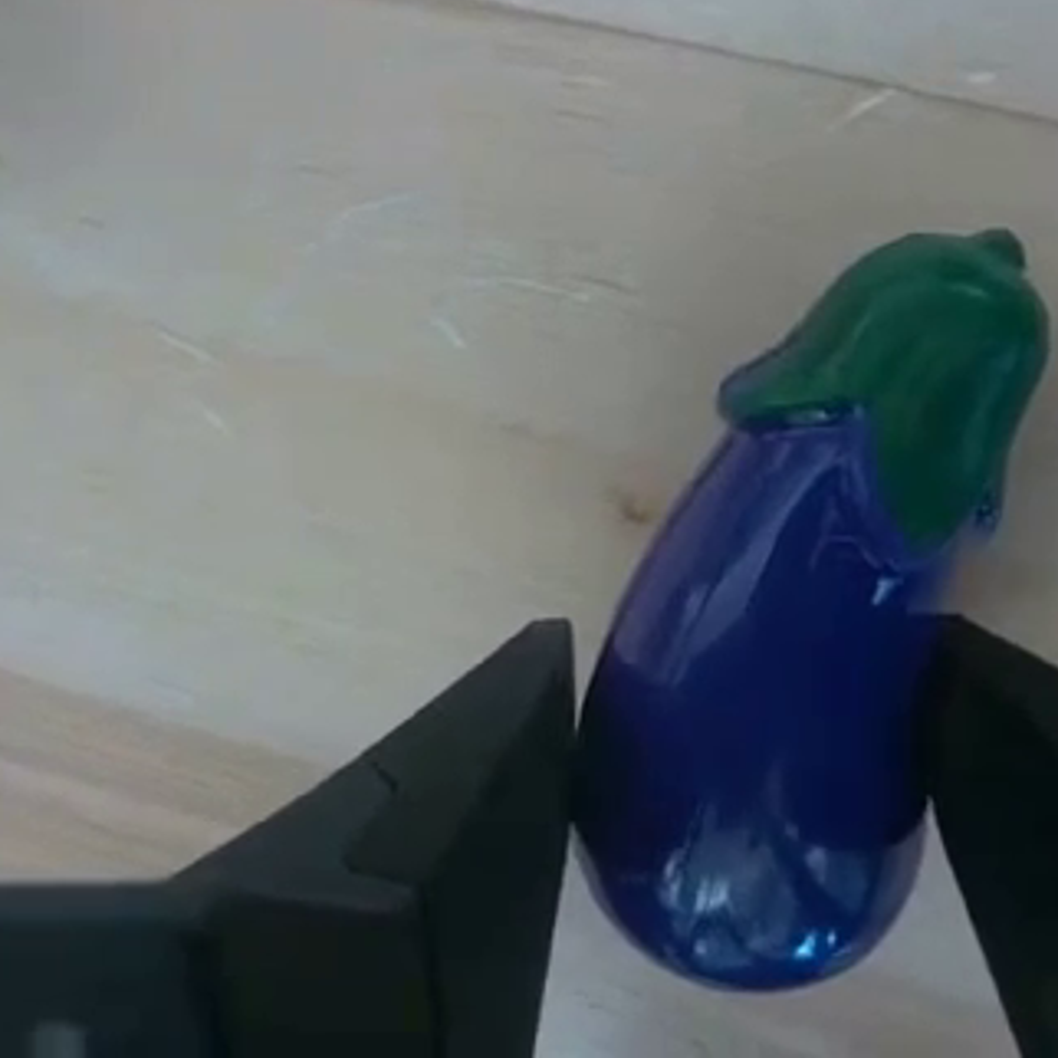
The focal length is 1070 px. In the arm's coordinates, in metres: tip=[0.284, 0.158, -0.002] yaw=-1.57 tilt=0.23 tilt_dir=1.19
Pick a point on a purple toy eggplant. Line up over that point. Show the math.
Purple toy eggplant: pixel (780, 701)
Where the gripper would land: (747, 656)
Gap right in the image ≈ 0.005 m
Gap up in the image ≈ 0.004 m
Image right, in the arm's axes = (cos(yaw), sin(yaw)) = (cos(-1.57), sin(-1.57)) = (0.001, -1.000)
Image up, in the arm's axes = (-sin(yaw), cos(yaw)) = (1.000, 0.001)
Move = gap right · image right + gap up · image up = 0.005 · (0.001, -1.000) + 0.004 · (1.000, 0.001) = (0.004, -0.005) m
Target = tip + move = (0.284, 0.158) + (0.004, -0.005) = (0.288, 0.153) m
Distance to move = √(0.004² + (-0.005)²) = 0.006 m
Already lined up (within 0.02 m)? 0.006 < 0.02, so yes
